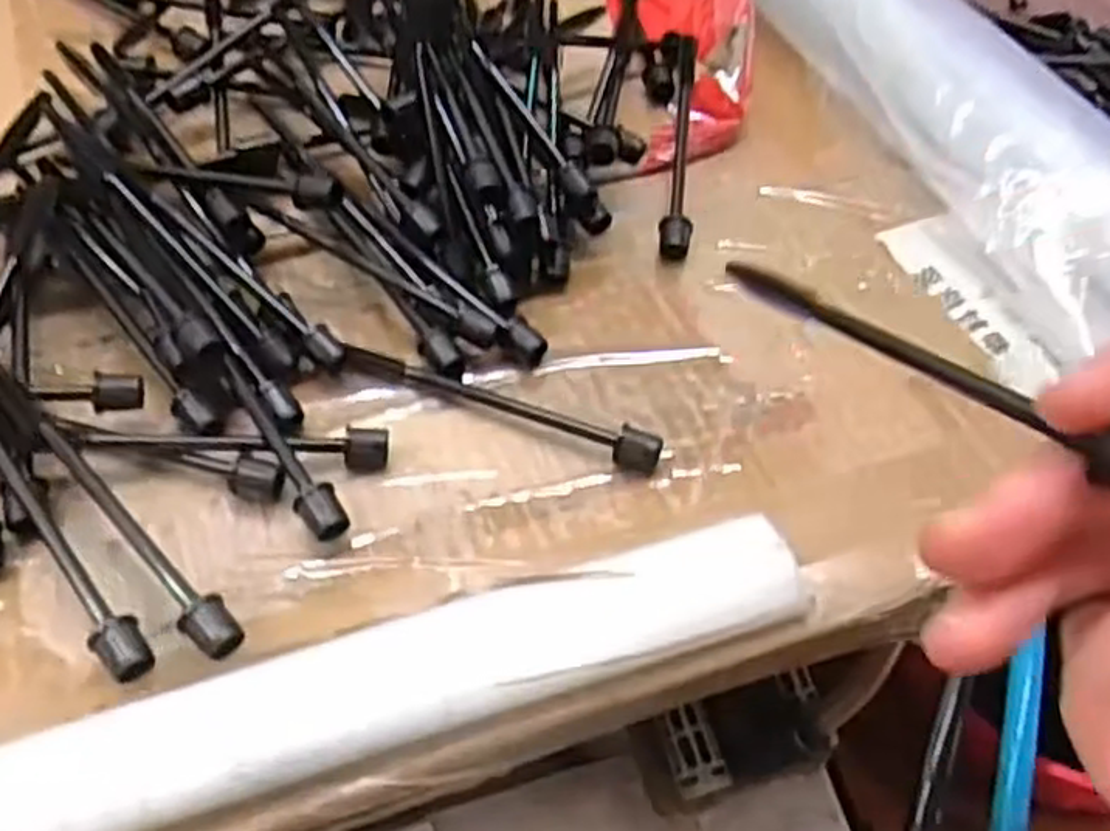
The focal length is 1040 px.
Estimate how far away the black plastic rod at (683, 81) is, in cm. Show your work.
Opposite edges: (678, 33), (675, 262)
True size: about 7.9 cm
Apparent size = sqrt((678 - 675)^2 + (262 - 33)^2) = 229 px
Distance from the camera = focal length * true size / apparent size = 1040 * 7.9 / 229 = 35.9 cm
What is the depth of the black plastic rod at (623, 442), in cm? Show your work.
Opposite edges: (342, 353), (659, 460)
True size: about 9.1 cm
Apparent size = sqrt((659 - 342)^2 + (460 - 353)^2) = 335 px
Distance from the camera = focal length * true size / apparent size = 1040 * 9.1 / 335 = 28.3 cm
